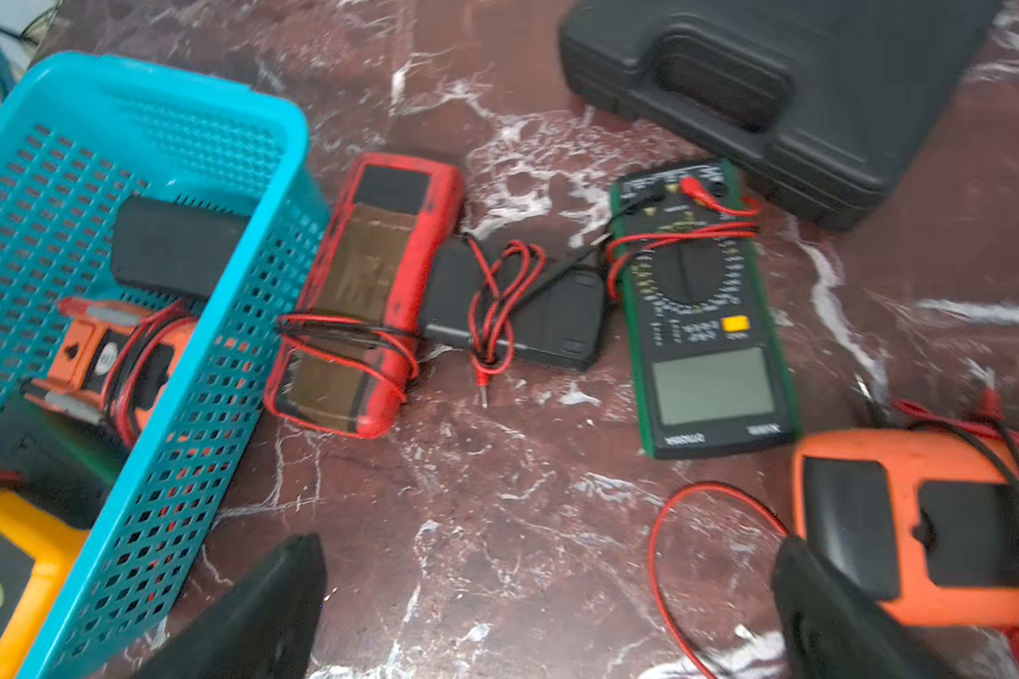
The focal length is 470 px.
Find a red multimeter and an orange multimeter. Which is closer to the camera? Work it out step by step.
Red multimeter: at (346, 364), depth ~ 29.3 cm
Orange multimeter: at (905, 505), depth ~ 21.1 cm
Compare the depths: 21.1 < 29.3
Answer: orange multimeter
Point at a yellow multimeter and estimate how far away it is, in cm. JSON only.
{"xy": [23, 551], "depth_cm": 24.7}
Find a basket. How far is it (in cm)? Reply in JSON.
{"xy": [102, 131], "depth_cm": 37.8}
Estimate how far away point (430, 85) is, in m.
0.410
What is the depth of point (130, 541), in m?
0.254
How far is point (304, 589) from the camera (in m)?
0.089
